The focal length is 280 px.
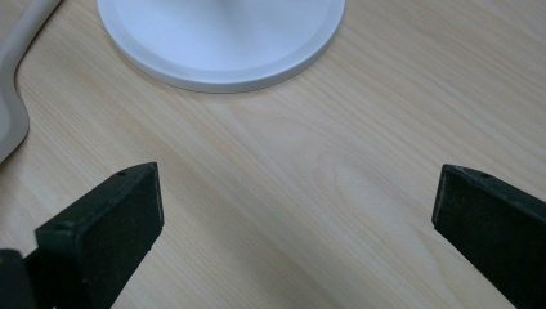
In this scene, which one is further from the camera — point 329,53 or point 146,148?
point 329,53

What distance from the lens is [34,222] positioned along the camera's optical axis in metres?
0.172

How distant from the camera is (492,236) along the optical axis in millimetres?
71

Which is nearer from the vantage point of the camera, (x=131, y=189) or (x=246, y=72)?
(x=131, y=189)

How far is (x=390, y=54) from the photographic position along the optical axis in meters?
0.235

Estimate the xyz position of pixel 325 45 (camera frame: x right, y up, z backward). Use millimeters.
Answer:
(42, 86, -221)

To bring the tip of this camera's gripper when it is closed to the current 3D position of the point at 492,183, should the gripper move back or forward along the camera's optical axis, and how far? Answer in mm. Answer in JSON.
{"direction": "back", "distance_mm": 38}

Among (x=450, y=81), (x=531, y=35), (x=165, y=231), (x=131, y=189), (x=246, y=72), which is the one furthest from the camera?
(x=531, y=35)

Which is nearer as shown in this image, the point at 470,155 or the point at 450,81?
the point at 470,155

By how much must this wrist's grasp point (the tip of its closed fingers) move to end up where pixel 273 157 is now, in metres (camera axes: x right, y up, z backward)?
(-0.008, 0.004, -0.084)

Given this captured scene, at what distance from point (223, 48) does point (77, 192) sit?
14.2 cm

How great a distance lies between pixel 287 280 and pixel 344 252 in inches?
1.56

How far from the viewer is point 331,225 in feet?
0.599

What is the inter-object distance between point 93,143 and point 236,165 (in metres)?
0.100

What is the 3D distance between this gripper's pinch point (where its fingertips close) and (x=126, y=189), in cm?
6.2

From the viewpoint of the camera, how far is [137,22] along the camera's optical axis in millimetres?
218

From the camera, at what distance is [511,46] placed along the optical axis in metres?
0.247

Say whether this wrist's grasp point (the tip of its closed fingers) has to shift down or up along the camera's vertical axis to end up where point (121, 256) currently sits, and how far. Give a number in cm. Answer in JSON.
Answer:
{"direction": "down", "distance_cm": 1.8}

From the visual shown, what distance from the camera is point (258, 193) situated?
0.187 m

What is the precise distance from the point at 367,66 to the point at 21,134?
25.8 cm

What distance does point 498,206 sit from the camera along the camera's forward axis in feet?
0.225

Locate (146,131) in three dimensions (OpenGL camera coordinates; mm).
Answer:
(-89, 16, -197)

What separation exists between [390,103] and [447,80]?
5.7 cm

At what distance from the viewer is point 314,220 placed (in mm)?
183

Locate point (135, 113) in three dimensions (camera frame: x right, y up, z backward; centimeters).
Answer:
(-9.9, 2.9, -20.2)

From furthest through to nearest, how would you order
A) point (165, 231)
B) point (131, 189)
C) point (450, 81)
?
point (450, 81) → point (165, 231) → point (131, 189)

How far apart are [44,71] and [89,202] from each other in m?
0.209
